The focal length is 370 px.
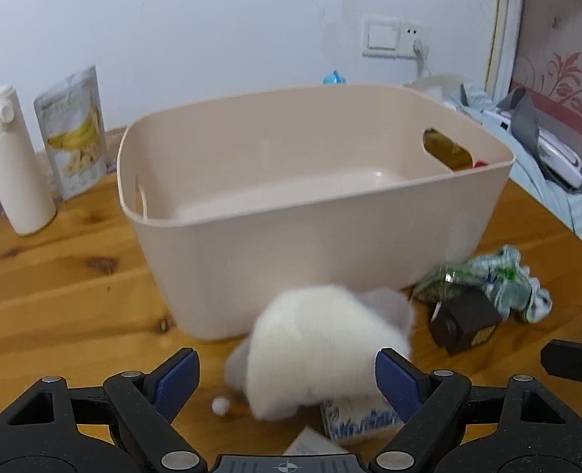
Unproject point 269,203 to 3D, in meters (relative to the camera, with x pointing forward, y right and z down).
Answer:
(0.396, -0.023, -0.037)

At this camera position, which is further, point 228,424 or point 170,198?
point 170,198

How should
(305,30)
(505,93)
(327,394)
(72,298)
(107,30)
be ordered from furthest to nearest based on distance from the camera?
1. (505,93)
2. (305,30)
3. (107,30)
4. (72,298)
5. (327,394)

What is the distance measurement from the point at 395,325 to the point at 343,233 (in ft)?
0.20

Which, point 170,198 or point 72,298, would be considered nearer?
point 72,298

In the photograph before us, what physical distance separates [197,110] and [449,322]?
0.29 m

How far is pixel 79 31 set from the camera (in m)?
0.48

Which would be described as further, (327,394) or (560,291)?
(560,291)

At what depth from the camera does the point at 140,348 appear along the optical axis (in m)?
0.25

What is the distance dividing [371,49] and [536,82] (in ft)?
1.43

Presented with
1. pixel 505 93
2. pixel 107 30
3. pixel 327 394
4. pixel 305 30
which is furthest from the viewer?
pixel 505 93

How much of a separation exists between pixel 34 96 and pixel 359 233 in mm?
649

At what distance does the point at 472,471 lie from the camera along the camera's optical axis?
5.0 cm

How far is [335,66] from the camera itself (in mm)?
700

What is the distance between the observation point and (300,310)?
0.667 ft

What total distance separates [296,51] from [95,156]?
430 mm

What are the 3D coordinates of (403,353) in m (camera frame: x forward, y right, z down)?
(0.178, 0.059, 0.060)

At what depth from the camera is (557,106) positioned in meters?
0.66

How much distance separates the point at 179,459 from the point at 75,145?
1.527ft

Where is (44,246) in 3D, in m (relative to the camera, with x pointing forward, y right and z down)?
(0.352, -0.285, 0.006)

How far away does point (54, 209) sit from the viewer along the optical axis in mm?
396

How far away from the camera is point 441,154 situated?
0.36 meters

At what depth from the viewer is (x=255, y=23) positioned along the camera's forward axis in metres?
0.59
